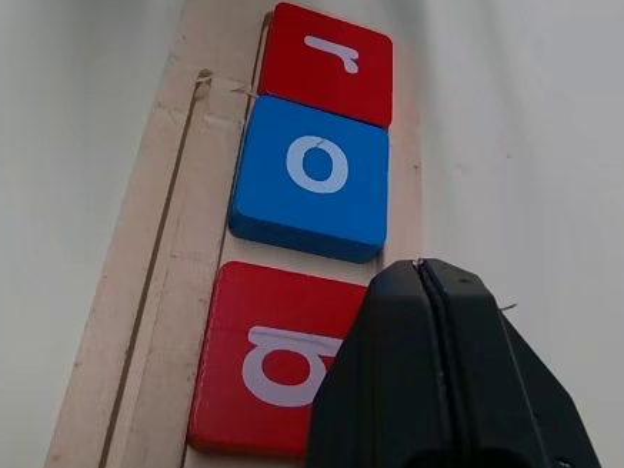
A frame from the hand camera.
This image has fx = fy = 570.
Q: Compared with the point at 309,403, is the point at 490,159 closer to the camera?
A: no
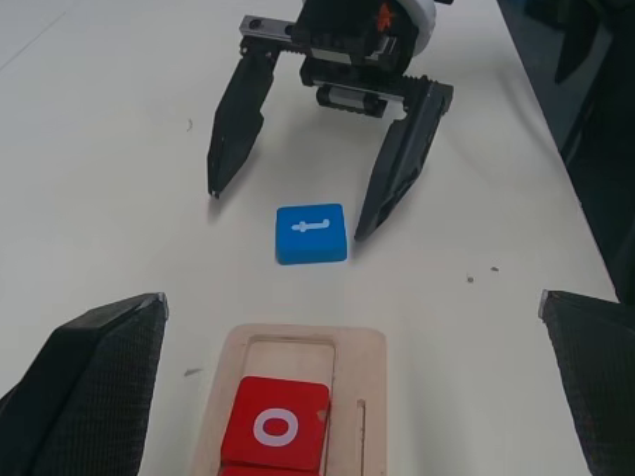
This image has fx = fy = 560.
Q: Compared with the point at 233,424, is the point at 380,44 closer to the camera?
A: no
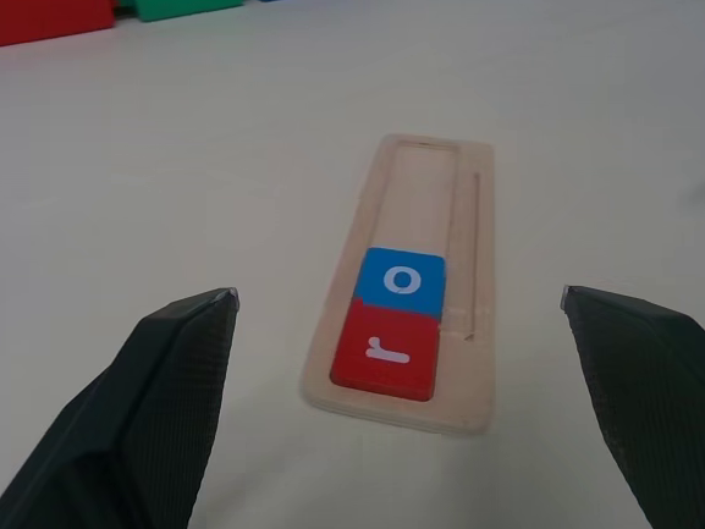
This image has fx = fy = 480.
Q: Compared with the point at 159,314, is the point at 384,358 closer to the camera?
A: no
